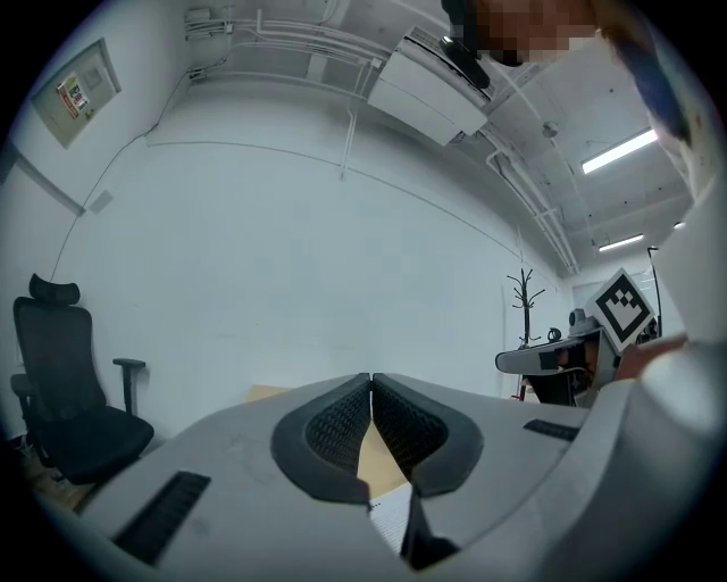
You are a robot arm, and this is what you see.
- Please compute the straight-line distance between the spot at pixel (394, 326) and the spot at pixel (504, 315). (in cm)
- 140.0 cm
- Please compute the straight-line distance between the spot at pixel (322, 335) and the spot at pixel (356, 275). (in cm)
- 36.6 cm
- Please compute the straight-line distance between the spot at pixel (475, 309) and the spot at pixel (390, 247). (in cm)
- 91.9 cm
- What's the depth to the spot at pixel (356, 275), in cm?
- About 93.6 cm from the camera.
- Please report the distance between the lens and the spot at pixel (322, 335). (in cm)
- The camera is 81.6 cm from the spot at pixel (322, 335).
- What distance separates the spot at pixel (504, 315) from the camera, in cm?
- 152.0 cm, roughly.
